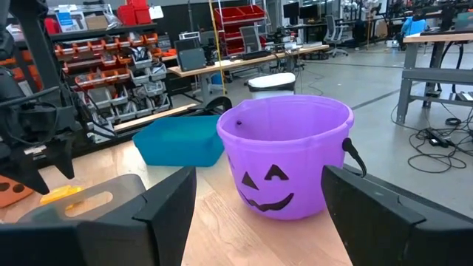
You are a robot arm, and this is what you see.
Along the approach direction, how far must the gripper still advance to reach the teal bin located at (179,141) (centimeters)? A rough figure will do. 34 centimeters.
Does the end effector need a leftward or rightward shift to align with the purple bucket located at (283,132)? Right, judging by the image.
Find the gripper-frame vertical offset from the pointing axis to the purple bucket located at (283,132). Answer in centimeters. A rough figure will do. Move 8 centimeters down.
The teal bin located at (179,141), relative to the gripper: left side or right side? left
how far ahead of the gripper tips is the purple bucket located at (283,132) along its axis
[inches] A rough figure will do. Around 11 inches forward.
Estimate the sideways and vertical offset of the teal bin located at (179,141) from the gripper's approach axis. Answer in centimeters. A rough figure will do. Shift 13 centimeters left and 12 centimeters down.
